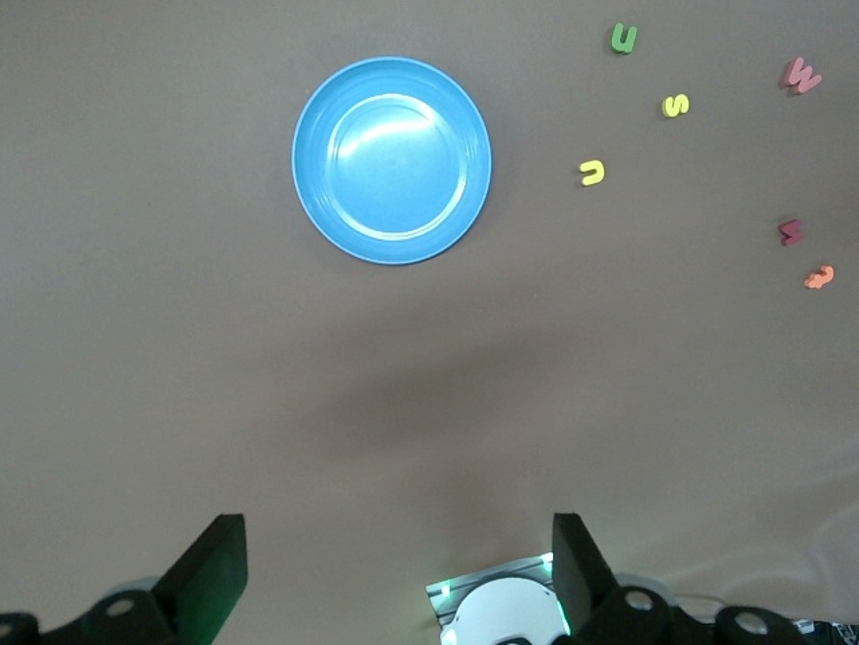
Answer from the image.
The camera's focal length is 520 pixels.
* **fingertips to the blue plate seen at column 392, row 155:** 3.2 centimeters left, 20.6 centimeters up, 38.4 centimeters forward.
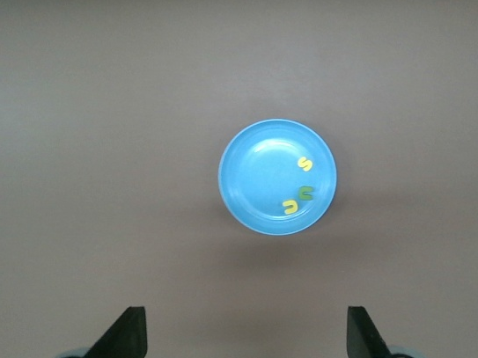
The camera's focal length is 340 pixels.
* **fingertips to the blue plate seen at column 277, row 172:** 2.4 centimeters right, 4.6 centimeters up, 43.2 centimeters forward.
